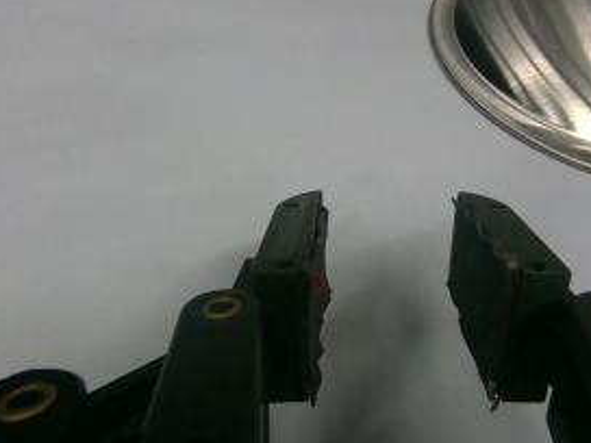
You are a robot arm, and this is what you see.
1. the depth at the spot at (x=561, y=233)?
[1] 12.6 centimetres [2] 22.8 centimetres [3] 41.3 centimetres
1
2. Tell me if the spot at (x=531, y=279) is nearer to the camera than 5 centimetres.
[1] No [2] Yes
1
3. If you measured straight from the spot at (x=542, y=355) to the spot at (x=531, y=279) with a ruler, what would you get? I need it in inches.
0.5 inches
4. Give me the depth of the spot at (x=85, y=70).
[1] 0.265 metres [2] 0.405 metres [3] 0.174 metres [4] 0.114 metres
3
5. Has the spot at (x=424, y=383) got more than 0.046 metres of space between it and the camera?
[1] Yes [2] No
1
